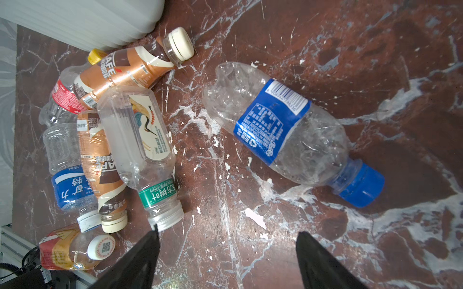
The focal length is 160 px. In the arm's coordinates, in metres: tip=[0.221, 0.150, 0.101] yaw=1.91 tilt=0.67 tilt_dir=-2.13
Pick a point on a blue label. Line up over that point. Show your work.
Blue label: pixel (278, 106)
Spot straight below the gripper: (261, 198)
Gap right in the picture ≈ 0.025 m
Gap up in the picture ≈ 0.081 m
Picture right, in the arm's axes = (cos(yaw), sin(yaw)) = (cos(1.91), sin(1.91)) = (-0.333, 0.943)
Picture up, in the arm's axes = (-sin(yaw), cos(yaw)) = (-0.943, -0.333)
Move = gap right × picture right + gap up × picture up = 0.025 × (-0.333, 0.943) + 0.081 × (-0.943, -0.333) = (-0.085, -0.003) m
New position = tip + move = (0.221, 0.150) + (-0.085, -0.003) = (0.136, 0.147) m
Distance to move = √((-0.085)² + (-0.003)²) = 0.085 m
Lined up already (within 0.02 m)? 0.085 ≥ 0.02, so no
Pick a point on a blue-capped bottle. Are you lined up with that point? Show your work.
Blue-capped bottle: pixel (287, 129)
Spot straight below the gripper: (261, 198)
Gap right in the picture ≈ 0.030 m
Gap up in the picture ≈ 0.065 m
Picture right, in the arm's axes = (cos(yaw), sin(yaw)) = (cos(1.91), sin(1.91)) = (-0.333, 0.943)
Picture up, in the arm's axes = (-sin(yaw), cos(yaw)) = (-0.943, -0.333)
Move = gap right × picture right + gap up × picture up = 0.030 × (-0.333, 0.943) + 0.065 × (-0.943, -0.333) = (-0.071, 0.007) m
New position = tip + move = (0.221, 0.150) + (-0.071, 0.007) = (0.150, 0.157) m
Distance to move = √((-0.071)² + 0.007²) = 0.071 m
Lined up (within 0.02 m)? 0.071 ≥ 0.02, so no
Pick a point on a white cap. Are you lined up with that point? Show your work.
White cap: pixel (102, 246)
Spot straight below the gripper: (261, 198)
Gap right in the picture ≈ -0.224 m
Gap up in the picture ≈ -0.081 m
Picture right, in the arm's axes = (cos(yaw), sin(yaw)) = (cos(1.91), sin(1.91)) = (-0.333, 0.943)
Picture up, in the arm's axes = (-sin(yaw), cos(yaw)) = (-0.943, -0.333)
Move = gap right × picture right + gap up × picture up = -0.224 × (-0.333, 0.943) + (-0.081) × (-0.943, -0.333) = (0.151, -0.184) m
New position = tip + move = (0.221, 0.150) + (0.151, -0.184) = (0.372, -0.034) m
Distance to move = √(0.151² + (-0.184)²) = 0.238 m
Lined up (within 0.02 m)? 0.238 ≥ 0.02, so no
